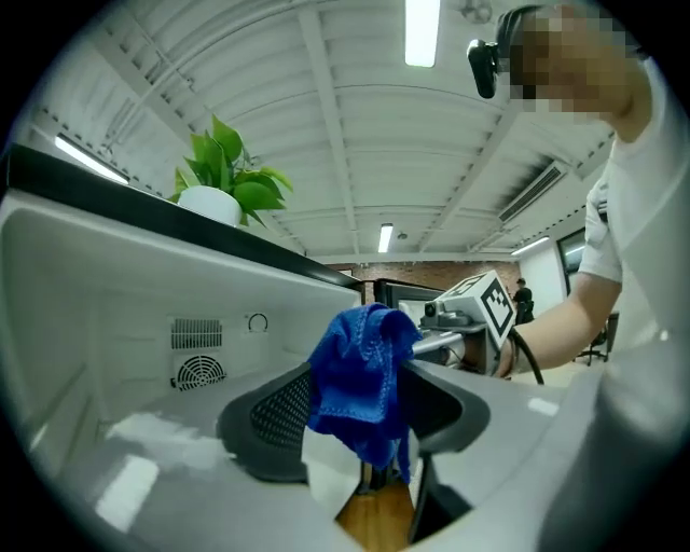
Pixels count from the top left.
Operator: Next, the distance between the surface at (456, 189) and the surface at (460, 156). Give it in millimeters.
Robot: 622 millimeters
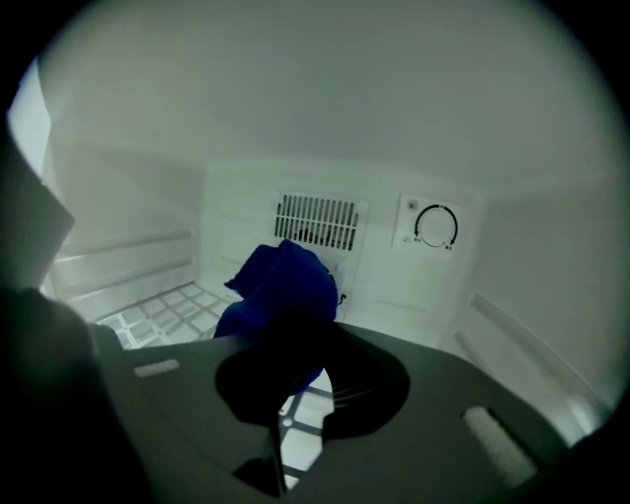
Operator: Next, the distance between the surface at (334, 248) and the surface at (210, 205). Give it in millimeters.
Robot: 178 millimeters
